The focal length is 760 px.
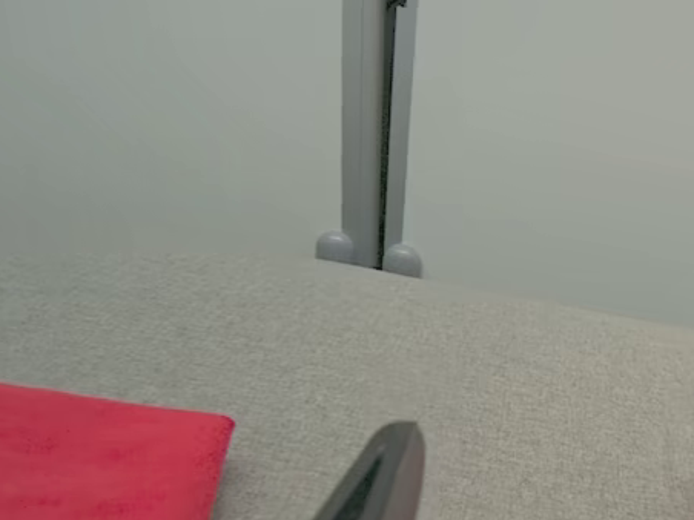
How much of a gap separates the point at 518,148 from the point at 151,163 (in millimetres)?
377

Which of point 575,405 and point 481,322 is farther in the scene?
point 481,322

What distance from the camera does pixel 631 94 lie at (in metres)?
0.671

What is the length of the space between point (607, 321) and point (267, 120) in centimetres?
46.3

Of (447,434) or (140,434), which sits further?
(447,434)

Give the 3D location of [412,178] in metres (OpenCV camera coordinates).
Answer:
(0.064, -0.081, 0.780)

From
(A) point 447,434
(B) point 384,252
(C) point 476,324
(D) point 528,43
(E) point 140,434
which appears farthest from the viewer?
(B) point 384,252

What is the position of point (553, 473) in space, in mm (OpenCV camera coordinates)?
(81, 87, 294)

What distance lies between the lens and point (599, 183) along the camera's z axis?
71.7cm

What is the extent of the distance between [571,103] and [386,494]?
0.660m

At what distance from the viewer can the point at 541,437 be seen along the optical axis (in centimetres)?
31.5

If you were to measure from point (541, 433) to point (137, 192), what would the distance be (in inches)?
25.58

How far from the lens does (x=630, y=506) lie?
0.277 m

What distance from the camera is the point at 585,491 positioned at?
0.285m

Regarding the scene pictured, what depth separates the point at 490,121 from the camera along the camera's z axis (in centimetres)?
72.7

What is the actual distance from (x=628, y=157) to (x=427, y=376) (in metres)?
0.438

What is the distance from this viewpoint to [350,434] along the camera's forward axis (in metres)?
0.313

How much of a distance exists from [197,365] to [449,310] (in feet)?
0.459

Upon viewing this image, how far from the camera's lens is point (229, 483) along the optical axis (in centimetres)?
28.7

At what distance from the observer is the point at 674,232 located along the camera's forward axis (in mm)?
713

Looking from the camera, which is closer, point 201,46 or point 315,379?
point 315,379

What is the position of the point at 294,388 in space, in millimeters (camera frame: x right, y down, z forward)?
(-22, 56, 341)

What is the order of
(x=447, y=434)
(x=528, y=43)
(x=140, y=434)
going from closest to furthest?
(x=140, y=434), (x=447, y=434), (x=528, y=43)
